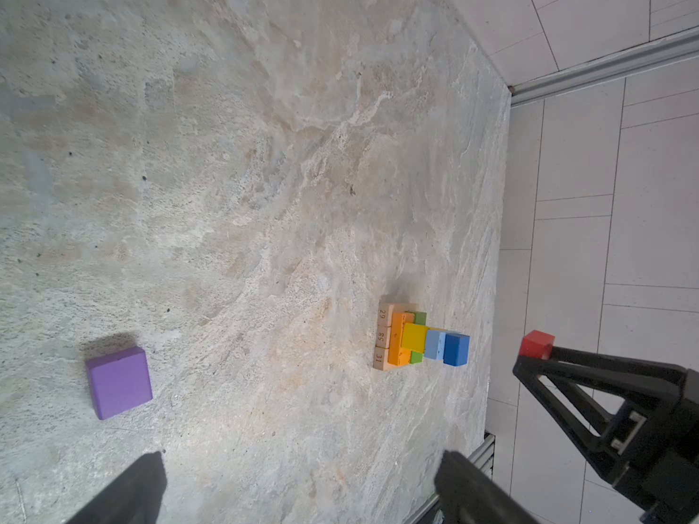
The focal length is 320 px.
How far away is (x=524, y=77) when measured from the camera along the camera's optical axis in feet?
2.42

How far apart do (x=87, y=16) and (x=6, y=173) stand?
0.301 ft

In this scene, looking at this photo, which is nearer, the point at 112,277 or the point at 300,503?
the point at 112,277

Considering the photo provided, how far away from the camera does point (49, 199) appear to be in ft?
0.48

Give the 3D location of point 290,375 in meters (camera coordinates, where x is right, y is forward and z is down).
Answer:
(-0.057, 0.283, 0.099)

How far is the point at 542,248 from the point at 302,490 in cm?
69.4

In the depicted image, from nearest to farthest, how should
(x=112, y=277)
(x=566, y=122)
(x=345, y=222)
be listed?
(x=112, y=277) → (x=345, y=222) → (x=566, y=122)

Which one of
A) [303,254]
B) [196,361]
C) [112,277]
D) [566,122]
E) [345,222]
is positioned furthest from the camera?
[566,122]

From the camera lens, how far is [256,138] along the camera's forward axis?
0.820 feet

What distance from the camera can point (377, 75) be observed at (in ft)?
1.23

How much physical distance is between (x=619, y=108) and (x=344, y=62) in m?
0.64

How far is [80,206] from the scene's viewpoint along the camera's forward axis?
0.16m

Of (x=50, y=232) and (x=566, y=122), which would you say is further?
(x=566, y=122)

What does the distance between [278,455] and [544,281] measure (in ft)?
2.28

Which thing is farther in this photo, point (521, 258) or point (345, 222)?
point (521, 258)

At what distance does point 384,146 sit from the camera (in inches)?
15.38

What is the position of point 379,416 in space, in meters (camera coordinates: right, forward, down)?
(0.035, 0.406, 0.187)

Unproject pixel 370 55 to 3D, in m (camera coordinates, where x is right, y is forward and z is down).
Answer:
(0.018, 0.365, -0.206)

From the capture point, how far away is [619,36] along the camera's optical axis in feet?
2.09

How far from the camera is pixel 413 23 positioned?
1.422 ft

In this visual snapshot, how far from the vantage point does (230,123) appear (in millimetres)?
231

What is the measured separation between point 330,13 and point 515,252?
25.65 inches

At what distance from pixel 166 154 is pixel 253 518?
0.926 ft
